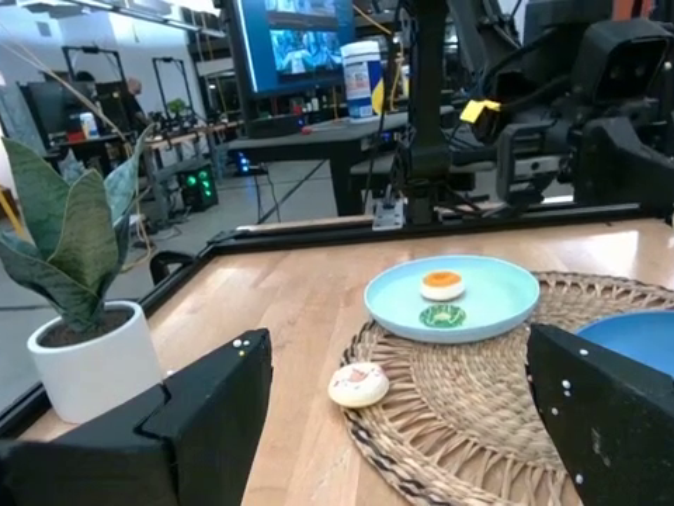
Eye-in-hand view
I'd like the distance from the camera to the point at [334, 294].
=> 58.1 cm
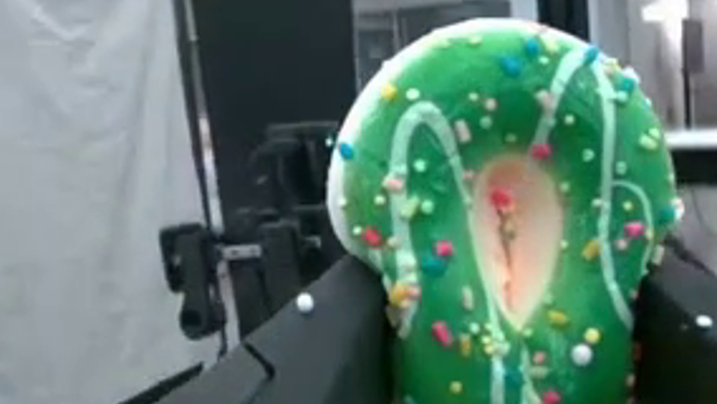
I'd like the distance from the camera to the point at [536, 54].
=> 8.9 cm
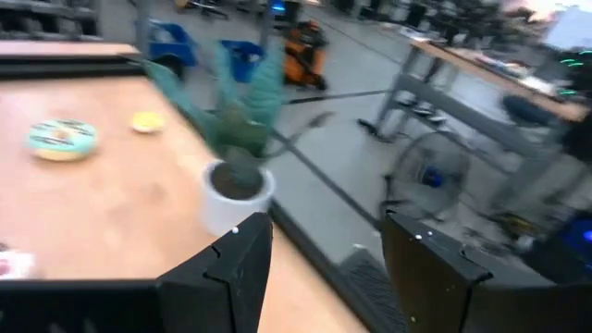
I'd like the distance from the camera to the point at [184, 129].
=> 58.0 cm
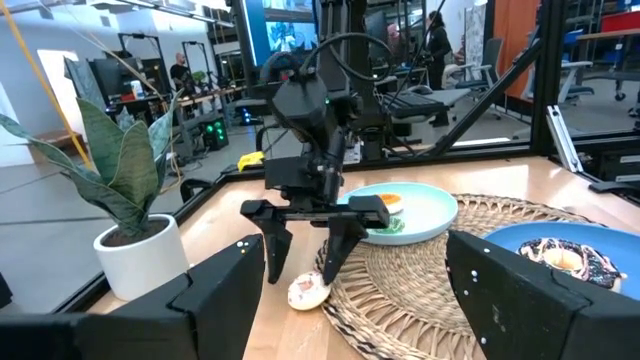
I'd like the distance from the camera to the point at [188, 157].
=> 380.0 cm
